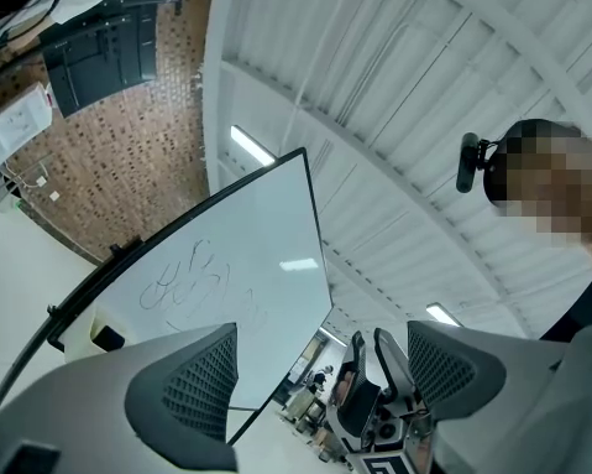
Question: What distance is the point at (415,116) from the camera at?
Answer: 1152 millimeters

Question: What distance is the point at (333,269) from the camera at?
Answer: 3110 millimeters

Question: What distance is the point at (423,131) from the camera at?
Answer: 1188 millimeters

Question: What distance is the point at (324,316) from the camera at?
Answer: 1306 millimeters

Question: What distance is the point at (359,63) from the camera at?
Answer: 1141 millimeters

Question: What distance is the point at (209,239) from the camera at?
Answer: 476 millimeters

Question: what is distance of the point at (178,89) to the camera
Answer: 1659 millimeters

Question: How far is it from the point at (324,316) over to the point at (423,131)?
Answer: 1692 millimeters

